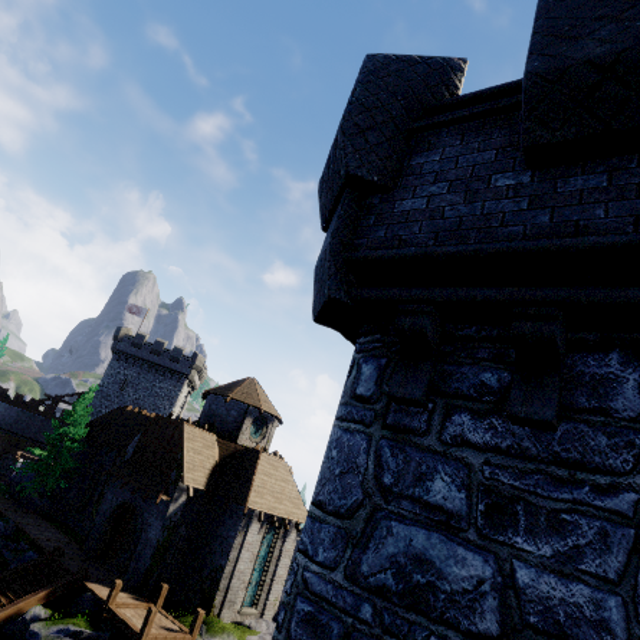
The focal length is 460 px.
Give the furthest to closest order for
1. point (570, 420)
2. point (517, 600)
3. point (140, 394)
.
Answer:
1. point (140, 394)
2. point (570, 420)
3. point (517, 600)

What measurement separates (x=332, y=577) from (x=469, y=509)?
1.27 m

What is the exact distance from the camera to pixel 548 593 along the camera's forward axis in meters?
3.22

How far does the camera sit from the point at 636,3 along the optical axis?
144 inches

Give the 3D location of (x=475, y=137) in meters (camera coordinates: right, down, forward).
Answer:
(1.55, -1.85, 4.64)

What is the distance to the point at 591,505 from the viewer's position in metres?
3.30

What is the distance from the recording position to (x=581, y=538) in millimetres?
3249

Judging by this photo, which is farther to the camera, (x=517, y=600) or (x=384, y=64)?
(x=384, y=64)

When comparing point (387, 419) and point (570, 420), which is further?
point (387, 419)

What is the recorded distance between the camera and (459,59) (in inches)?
223

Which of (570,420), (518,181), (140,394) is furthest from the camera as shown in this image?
(140,394)

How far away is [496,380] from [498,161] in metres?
2.03

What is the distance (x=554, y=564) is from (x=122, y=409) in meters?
42.4

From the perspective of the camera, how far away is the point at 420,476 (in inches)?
156

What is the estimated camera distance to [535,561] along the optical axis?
3.32 meters

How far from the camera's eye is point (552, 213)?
12.6 ft

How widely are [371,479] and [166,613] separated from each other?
1008 inches

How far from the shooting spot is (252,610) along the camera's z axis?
28.2 meters

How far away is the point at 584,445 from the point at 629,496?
0.38 m

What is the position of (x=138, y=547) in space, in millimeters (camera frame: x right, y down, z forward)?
(-10360, 12800, 26366)

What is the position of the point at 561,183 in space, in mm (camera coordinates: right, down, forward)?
(1994, -1149, 3910)

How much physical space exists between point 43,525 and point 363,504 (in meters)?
35.2

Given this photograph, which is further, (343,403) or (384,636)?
(343,403)
